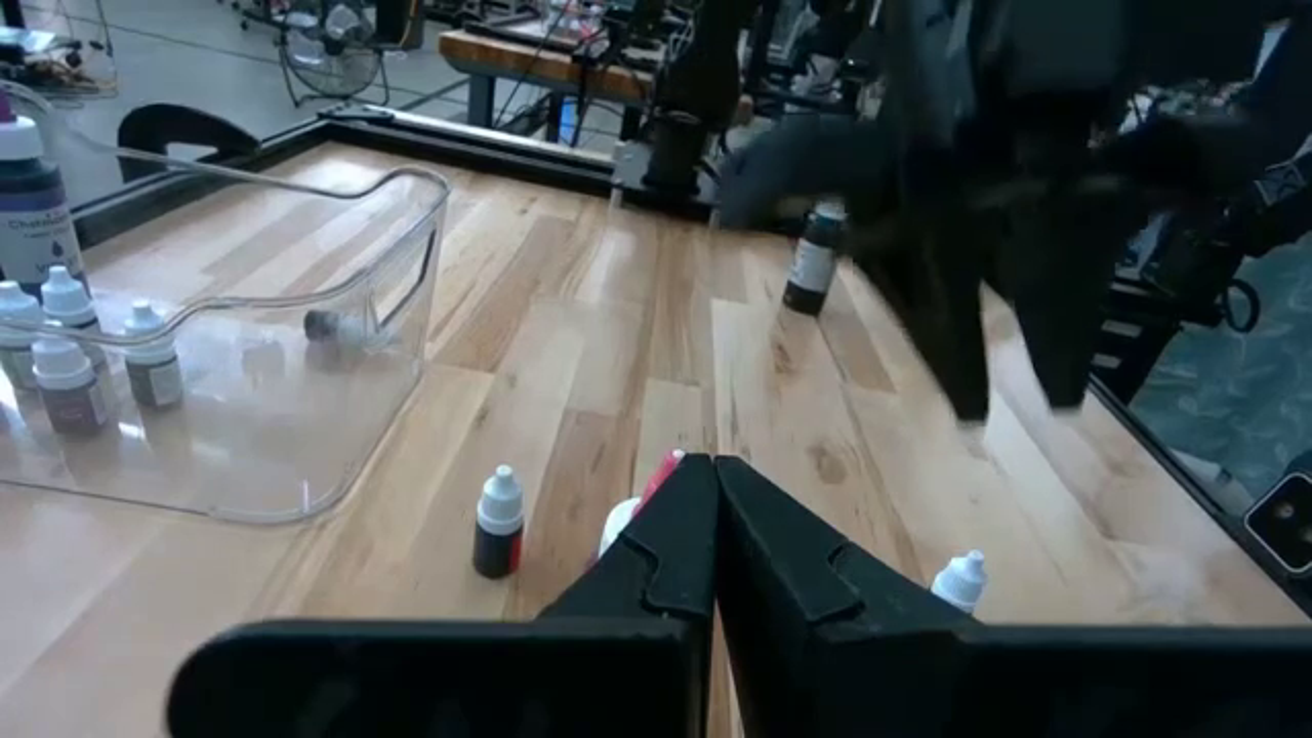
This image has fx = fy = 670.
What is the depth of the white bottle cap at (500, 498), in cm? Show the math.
Physical size ≈ 2.7 cm
Endpoints: (500, 466), (500, 534)
Size in the image = 534 - 466 = 68 px
Distance from the camera = focal length * physical size / size in the image = 670 * 2.7 / 68 = 26.6 cm
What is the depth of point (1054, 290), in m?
0.237
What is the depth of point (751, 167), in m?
0.219
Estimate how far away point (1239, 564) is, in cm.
37.8
